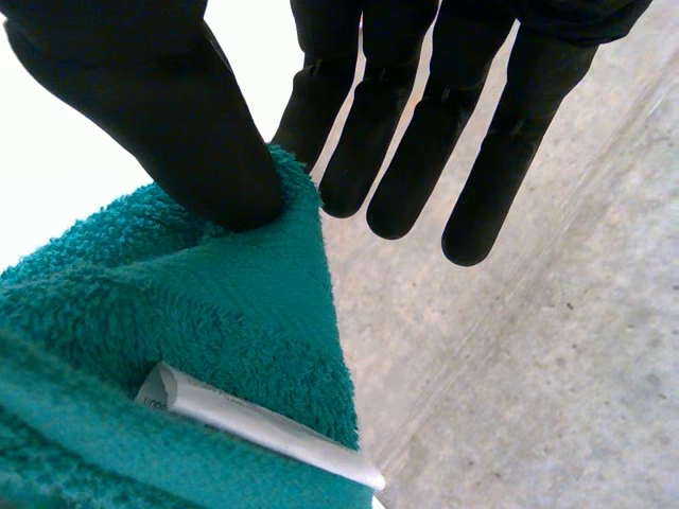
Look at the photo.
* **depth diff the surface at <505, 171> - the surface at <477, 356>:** -52.7 cm.
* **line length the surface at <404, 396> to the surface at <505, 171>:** 63.6 cm.
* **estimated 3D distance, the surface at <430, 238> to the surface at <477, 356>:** 21.1 cm.
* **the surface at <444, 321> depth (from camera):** 68.4 cm.
